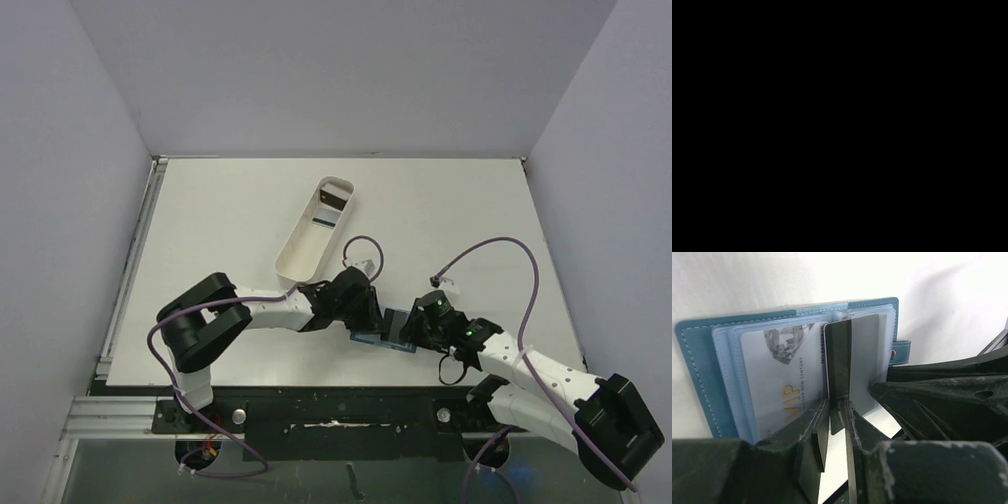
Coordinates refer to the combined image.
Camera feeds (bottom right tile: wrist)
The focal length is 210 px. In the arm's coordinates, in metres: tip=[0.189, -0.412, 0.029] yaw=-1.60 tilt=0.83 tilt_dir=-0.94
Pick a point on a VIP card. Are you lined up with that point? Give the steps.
VIP card: at (783, 372)
Spot straight below the gripper: (833, 401)
Offset right in the picture ≈ -0.033 m
Offset up in the picture ≈ 0.029 m
Picture right, in the arm's axes = (cos(yaw), sin(yaw)) = (cos(-1.60), sin(-1.60)) = (-0.029, -1.000)
Picture up, in the arm's axes = (-sin(yaw), cos(yaw)) = (1.000, -0.029)
Move = offset right × picture right + offset up × picture up = -0.033 × (-0.029, -1.000) + 0.029 × (1.000, -0.029) = (0.030, 0.032) m
New position = tip + move = (0.189, -0.412) + (0.030, 0.032) = (0.219, -0.380) m
Length of the move = √(0.030² + 0.032²) = 0.044 m
Lined up (within 0.02 m)? 0.044 ≥ 0.02, so no
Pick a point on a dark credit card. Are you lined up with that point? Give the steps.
Dark credit card: at (838, 357)
Spot straight below the gripper: (833, 401)
Offset right in the picture ≈ 0.006 m
Offset up in the picture ≈ 0.032 m
Picture right, in the arm's axes = (cos(yaw), sin(yaw)) = (cos(-1.60), sin(-1.60)) = (-0.029, -1.000)
Picture up, in the arm's axes = (-sin(yaw), cos(yaw)) = (1.000, -0.029)
Move = offset right × picture right + offset up × picture up = 0.006 × (-0.029, -1.000) + 0.032 × (1.000, -0.029) = (0.032, -0.007) m
New position = tip + move = (0.189, -0.412) + (0.032, -0.007) = (0.221, -0.419) m
Length of the move = √(0.032² + (-0.007)²) = 0.033 m
Lined up (within 0.02 m)? 0.033 ≥ 0.02, so no
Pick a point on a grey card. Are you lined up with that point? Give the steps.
Grey card: at (869, 357)
Spot straight below the gripper: (833, 401)
Offset right in the picture ≈ 0.035 m
Offset up in the picture ≈ 0.026 m
Picture right, in the arm's axes = (cos(yaw), sin(yaw)) = (cos(-1.60), sin(-1.60)) = (-0.029, -1.000)
Picture up, in the arm's axes = (-sin(yaw), cos(yaw)) = (1.000, -0.029)
Move = offset right × picture right + offset up × picture up = 0.035 × (-0.029, -1.000) + 0.026 × (1.000, -0.029) = (0.025, -0.036) m
New position = tip + move = (0.189, -0.412) + (0.025, -0.036) = (0.214, -0.448) m
Length of the move = √(0.025² + (-0.036)²) = 0.044 m
Lined up (within 0.02 m)? 0.044 ≥ 0.02, so no
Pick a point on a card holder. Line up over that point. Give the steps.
Card holder: at (696, 372)
Spot straight below the gripper: (833, 401)
Offset right in the picture ≈ -0.075 m
Offset up in the picture ≈ 0.038 m
Picture right, in the arm's axes = (cos(yaw), sin(yaw)) = (cos(-1.60), sin(-1.60)) = (-0.029, -1.000)
Picture up, in the arm's axes = (-sin(yaw), cos(yaw)) = (1.000, -0.029)
Move = offset right × picture right + offset up × picture up = -0.075 × (-0.029, -1.000) + 0.038 × (1.000, -0.029) = (0.040, 0.074) m
New position = tip + move = (0.189, -0.412) + (0.040, 0.074) = (0.229, -0.338) m
Length of the move = √(0.040² + 0.074²) = 0.084 m
Lined up already (within 0.02 m)? 0.084 ≥ 0.02, so no
